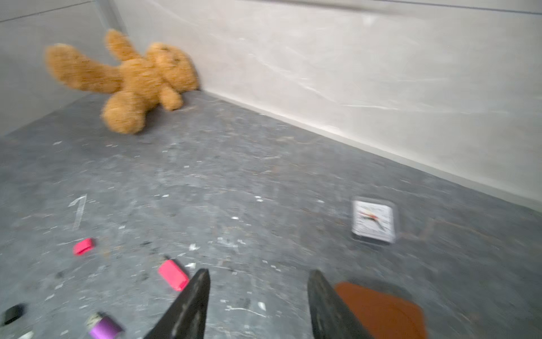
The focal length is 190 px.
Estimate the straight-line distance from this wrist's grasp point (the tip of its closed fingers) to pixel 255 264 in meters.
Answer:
0.20

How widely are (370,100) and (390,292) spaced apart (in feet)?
0.98

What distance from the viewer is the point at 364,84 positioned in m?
0.35

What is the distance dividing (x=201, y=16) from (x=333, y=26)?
31.3cm

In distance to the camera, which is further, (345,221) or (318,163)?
(318,163)

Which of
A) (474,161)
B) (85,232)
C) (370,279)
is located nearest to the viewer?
(370,279)

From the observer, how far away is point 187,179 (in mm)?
368

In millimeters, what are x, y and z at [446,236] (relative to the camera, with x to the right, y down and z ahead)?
(288, 97, 296)

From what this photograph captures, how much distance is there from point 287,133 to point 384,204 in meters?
0.24

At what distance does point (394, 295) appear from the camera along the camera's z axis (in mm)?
250

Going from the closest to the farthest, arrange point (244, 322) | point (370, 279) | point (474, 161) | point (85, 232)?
1. point (244, 322)
2. point (370, 279)
3. point (85, 232)
4. point (474, 161)

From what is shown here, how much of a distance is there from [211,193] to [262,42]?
31.7 cm

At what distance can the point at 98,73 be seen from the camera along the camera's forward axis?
0.42 m

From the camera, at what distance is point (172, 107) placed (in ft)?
1.64

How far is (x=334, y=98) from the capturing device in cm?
39.6

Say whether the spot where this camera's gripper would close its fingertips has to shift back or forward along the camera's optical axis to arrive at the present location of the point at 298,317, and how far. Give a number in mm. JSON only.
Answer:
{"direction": "forward", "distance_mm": 143}

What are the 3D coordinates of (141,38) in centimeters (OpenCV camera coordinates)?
(-38.5, -39.4, 61.0)

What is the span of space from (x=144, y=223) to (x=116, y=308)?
11.0 centimetres

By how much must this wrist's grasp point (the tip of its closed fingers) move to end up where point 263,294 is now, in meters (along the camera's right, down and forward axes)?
(0.002, 0.104, 0.158)

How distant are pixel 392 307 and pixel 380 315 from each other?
1.8 cm

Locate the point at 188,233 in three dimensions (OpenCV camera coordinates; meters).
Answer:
(-0.118, 0.094, 0.304)

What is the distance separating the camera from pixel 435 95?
30.9 centimetres

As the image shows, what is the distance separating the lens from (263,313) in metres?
0.24

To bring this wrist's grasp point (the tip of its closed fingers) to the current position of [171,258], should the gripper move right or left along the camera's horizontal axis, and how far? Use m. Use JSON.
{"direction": "left", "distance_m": 0.134}

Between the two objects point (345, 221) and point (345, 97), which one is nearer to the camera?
point (345, 221)

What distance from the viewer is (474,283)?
258 millimetres

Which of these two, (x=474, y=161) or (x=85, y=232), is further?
(x=474, y=161)
